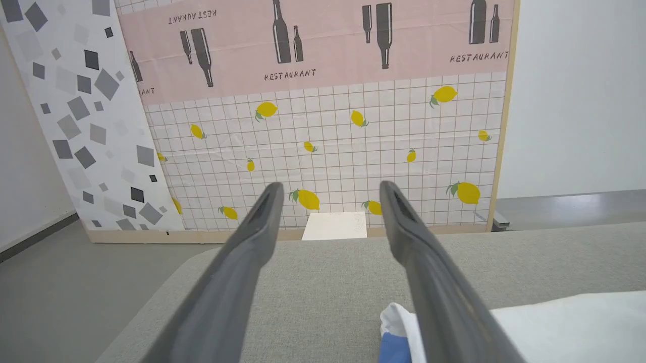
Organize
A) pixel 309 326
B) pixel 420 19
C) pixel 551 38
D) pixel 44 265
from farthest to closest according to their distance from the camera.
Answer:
pixel 44 265, pixel 551 38, pixel 420 19, pixel 309 326

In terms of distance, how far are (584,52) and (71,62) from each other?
6.245 feet

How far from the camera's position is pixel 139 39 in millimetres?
834

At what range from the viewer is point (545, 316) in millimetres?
256

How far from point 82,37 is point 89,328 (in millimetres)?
1019

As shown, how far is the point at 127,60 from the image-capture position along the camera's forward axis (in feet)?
2.83

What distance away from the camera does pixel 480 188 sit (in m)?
0.89

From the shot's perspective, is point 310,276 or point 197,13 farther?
point 197,13

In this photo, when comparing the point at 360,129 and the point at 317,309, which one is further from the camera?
the point at 360,129

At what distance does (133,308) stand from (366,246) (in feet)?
3.00

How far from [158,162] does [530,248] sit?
1.18 metres

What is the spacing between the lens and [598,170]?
3.257 feet

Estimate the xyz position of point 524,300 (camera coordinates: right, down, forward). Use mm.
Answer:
(240, 151, 281)

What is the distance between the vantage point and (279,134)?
2.972ft

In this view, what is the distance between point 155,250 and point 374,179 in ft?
3.44

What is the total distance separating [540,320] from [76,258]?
1.70 m

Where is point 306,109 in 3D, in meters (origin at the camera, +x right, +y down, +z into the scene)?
(-0.049, -0.219, 0.863)

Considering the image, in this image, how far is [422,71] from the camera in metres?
0.78

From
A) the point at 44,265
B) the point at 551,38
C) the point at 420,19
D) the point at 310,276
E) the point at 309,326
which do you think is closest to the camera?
the point at 309,326

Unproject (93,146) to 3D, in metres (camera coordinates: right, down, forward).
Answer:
(-0.948, -0.105, 1.009)

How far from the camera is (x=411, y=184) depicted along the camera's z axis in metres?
0.92

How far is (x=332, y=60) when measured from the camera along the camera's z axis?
800 mm

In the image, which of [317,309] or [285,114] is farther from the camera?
[285,114]
